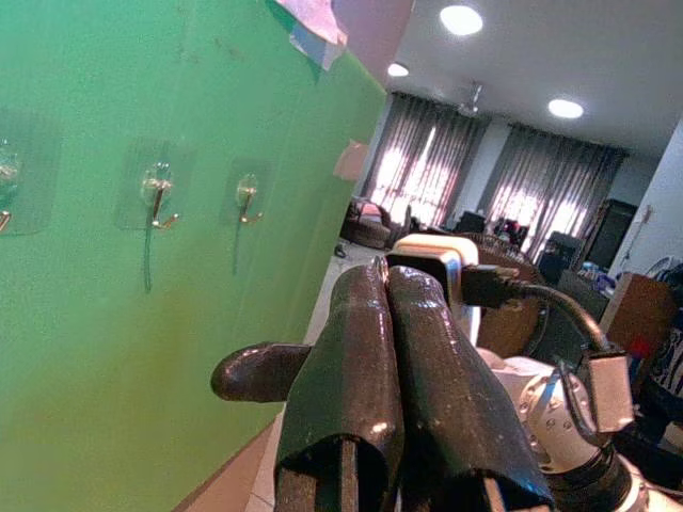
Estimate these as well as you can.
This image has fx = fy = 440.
Which object, the spot at pixel 209,474 or the spot at pixel 67,101, has more distance to the camera? -> The spot at pixel 209,474.
Which object, the spot at pixel 397,319 or the spot at pixel 25,67, has more distance to the camera? -> The spot at pixel 25,67.
Which object, the spot at pixel 85,51 or the spot at pixel 441,378, has more distance to the camera? -> The spot at pixel 85,51.
Tell me the distance from the viewpoint to the spot at pixel 218,190. Report lengths in cm. -> 33.1 cm.
Estimate, in the real 3D scene, the distance from the spot at pixel 218,190 to the spot at pixel 209,474. Report lengths in cm. -> 35.2 cm.
How far are the spot at pixel 441,378 and the spot at pixel 25,67 from each other in cm? -> 22.0 cm.
